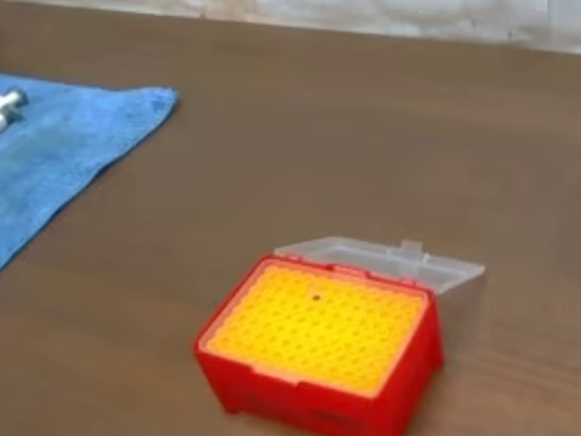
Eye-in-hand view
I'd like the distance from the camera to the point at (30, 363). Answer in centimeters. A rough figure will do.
55 centimeters.

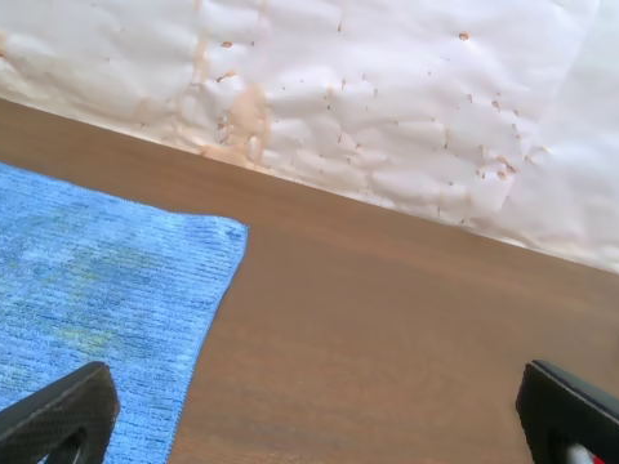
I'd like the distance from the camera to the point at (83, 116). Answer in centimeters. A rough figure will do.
60 centimeters.

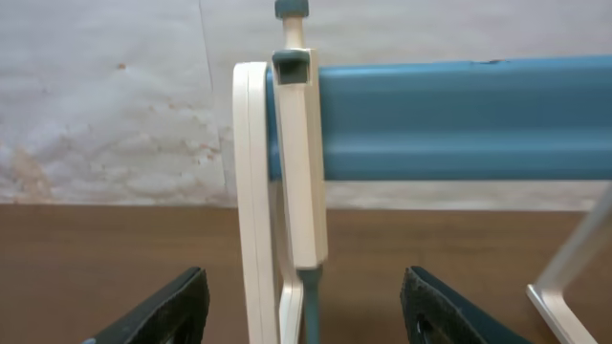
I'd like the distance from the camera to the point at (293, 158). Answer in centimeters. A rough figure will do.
18 centimeters.

